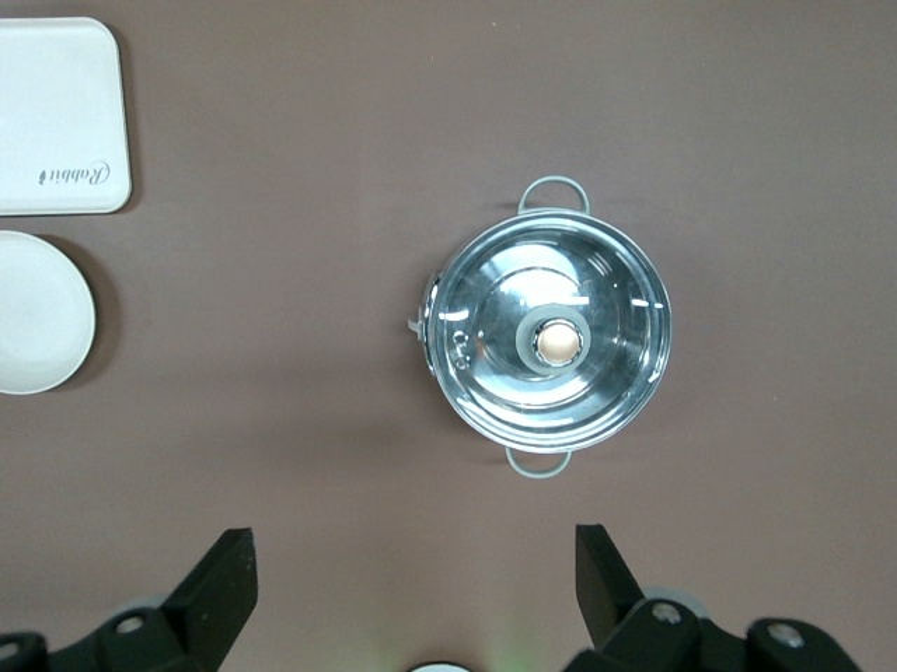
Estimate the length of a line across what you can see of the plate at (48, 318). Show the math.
Real size ≈ 17.8 cm
Edges: (47, 244), (47, 388)
Size in the image = 388 − 244 = 144 px
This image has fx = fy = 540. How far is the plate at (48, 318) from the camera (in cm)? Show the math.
Depth = focal length × real size ÷ size in the image = 540 × 17.8 ÷ 144 = 66.8 cm
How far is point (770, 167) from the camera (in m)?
0.639
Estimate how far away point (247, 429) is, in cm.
68.8
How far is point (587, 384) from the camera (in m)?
0.610
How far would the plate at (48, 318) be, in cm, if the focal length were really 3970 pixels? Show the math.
Depth = focal length × real size ÷ size in the image = 3970 × 17.8 ÷ 144 = 490.7 cm
